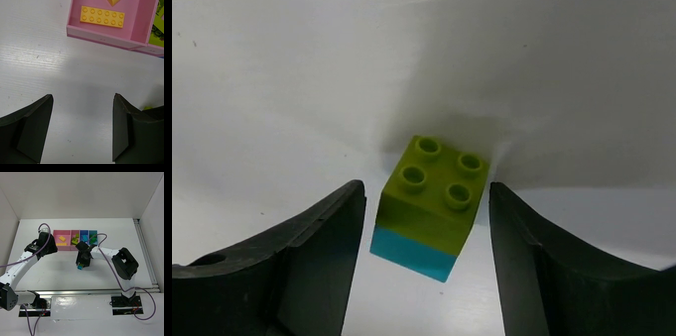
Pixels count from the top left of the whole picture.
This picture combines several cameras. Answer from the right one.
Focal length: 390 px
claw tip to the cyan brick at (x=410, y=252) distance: 0.02 m.
